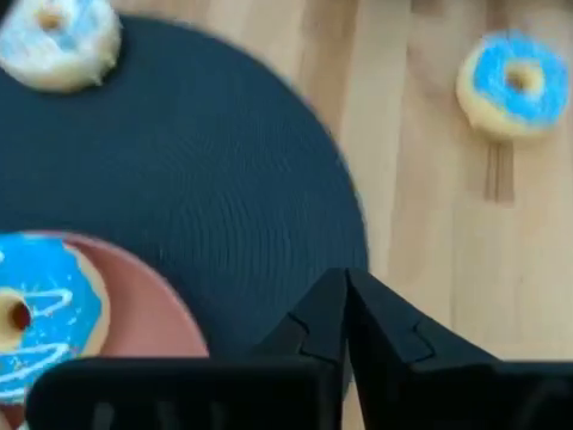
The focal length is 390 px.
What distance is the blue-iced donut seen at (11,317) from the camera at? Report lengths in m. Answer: Roughly 0.205 metres.
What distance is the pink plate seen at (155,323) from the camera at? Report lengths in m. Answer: Roughly 0.219 metres.
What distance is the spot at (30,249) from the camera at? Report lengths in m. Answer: Roughly 0.208 metres.
